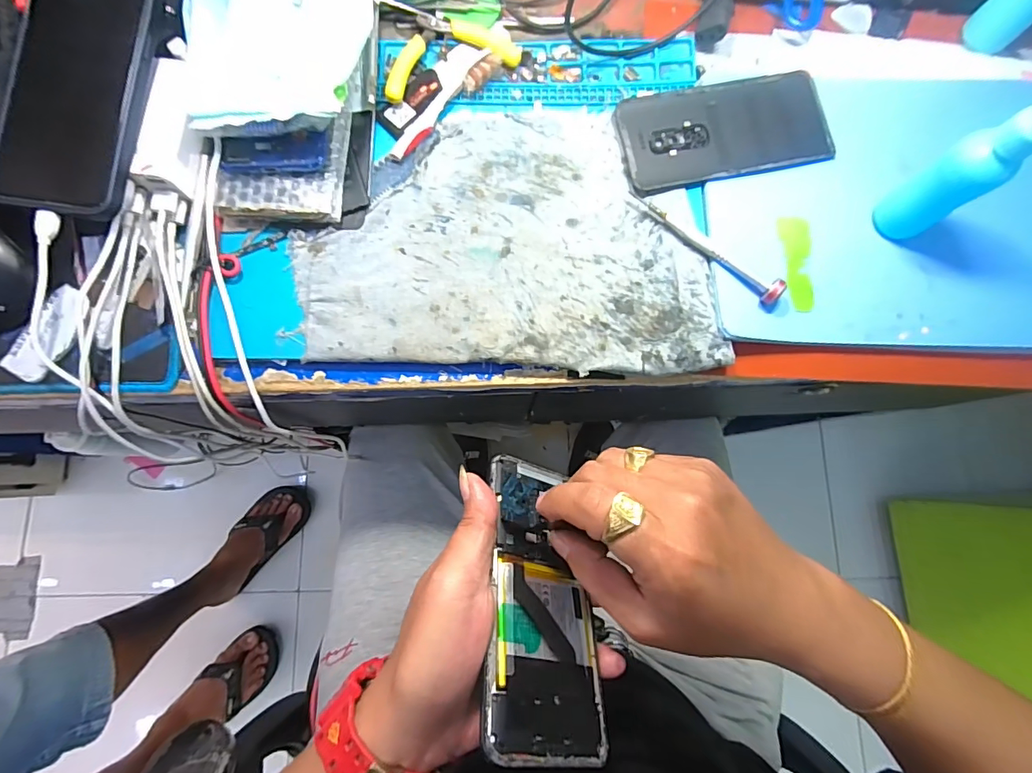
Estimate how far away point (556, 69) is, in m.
0.345
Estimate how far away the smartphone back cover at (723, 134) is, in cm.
34.3
